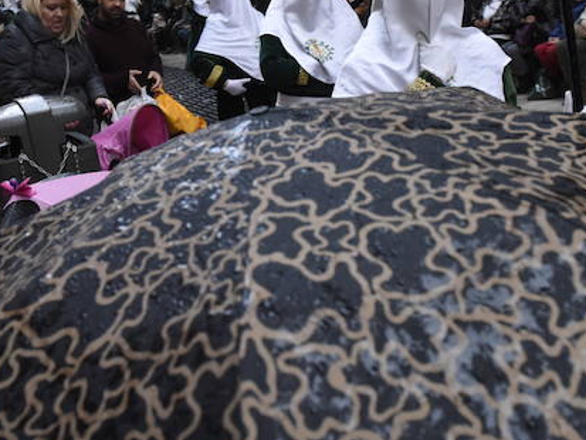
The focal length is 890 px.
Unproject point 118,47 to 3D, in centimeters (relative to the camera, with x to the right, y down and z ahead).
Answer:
(-126, -124, 627)

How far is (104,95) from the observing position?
4.99 meters

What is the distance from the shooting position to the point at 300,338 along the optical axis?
3.72 ft

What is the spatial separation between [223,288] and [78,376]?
237mm

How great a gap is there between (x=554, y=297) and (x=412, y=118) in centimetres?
43

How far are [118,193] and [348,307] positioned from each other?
0.51 metres

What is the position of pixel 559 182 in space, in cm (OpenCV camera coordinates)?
(40, -6, 136)

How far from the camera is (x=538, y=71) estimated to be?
12.2 meters

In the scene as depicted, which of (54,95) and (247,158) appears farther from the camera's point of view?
(54,95)

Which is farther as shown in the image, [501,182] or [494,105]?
[494,105]

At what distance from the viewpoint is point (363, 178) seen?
1.32m

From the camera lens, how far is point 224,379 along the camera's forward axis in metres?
1.10

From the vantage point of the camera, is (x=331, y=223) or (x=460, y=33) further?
(x=460, y=33)

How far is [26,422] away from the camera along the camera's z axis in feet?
3.98

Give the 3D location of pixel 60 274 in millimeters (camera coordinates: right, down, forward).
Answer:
(-345, 81, 1305)

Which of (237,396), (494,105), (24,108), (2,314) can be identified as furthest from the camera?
(24,108)

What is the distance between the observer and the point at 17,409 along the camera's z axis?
123 centimetres

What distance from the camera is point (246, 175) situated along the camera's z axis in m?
1.34

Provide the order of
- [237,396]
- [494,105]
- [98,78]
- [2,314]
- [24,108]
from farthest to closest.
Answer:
[98,78] → [24,108] → [494,105] → [2,314] → [237,396]

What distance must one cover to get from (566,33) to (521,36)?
20.8 feet

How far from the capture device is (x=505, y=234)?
1247 millimetres

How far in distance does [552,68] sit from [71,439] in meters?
11.3

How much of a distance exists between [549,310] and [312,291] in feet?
1.00
